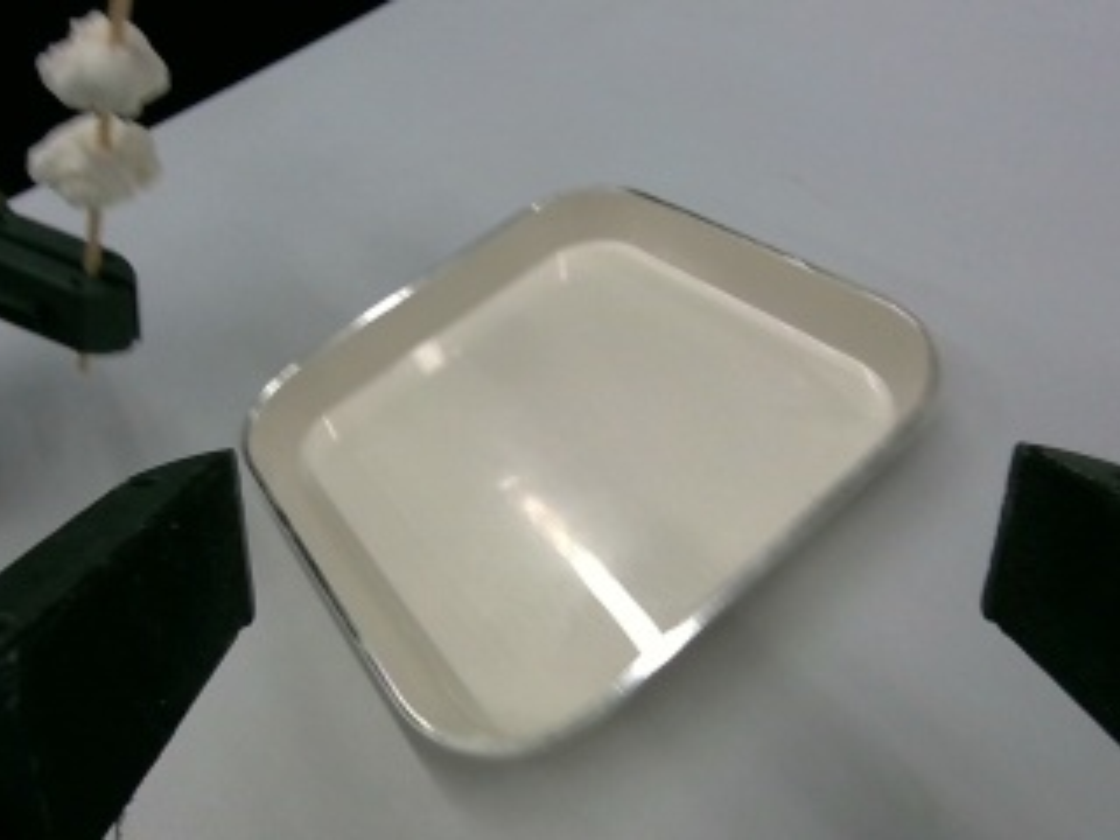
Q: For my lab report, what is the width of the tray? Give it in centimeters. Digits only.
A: 15.0
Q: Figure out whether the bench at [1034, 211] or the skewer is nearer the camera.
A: skewer
